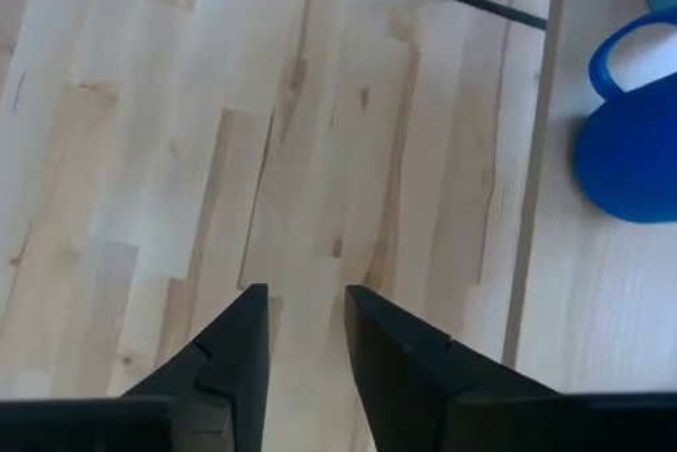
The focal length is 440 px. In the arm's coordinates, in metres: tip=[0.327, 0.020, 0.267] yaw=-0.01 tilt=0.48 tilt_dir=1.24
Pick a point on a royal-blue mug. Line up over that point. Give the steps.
Royal-blue mug: at (642, 150)
Where the gripper would land: (236, 279)
Gap right in the image ≈ 0.208 m
Gap up in the image ≈ 0.073 m
Image right, in the arm's axes = (cos(yaw), sin(yaw)) = (cos(-0.01), sin(-0.01)) = (1.000, -0.010)
Image up, in the arm's axes = (-sin(yaw), cos(yaw)) = (0.010, 1.000)
Move = gap right · image right + gap up · image up = 0.208 · (1.000, -0.010) + 0.073 · (0.010, 1.000) = (0.209, 0.071) m
Target = tip + move = (0.327, 0.020) + (0.209, 0.071) = (0.536, 0.091) m
Length of the move = √(0.209² + 0.071²) = 0.221 m
Lined up to begin with (within 0.02 m)? 0.221 ≥ 0.02, so no
